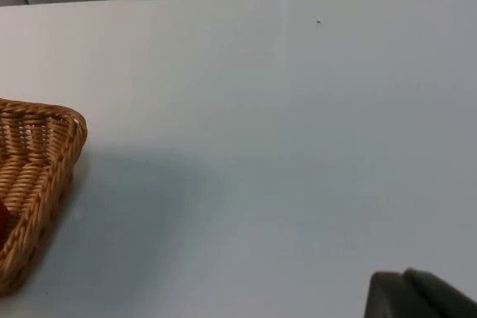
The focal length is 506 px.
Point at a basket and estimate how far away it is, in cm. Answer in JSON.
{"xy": [70, 134], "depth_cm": 45.8}
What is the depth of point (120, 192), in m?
0.501
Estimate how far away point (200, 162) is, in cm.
51.9
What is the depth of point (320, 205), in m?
0.474
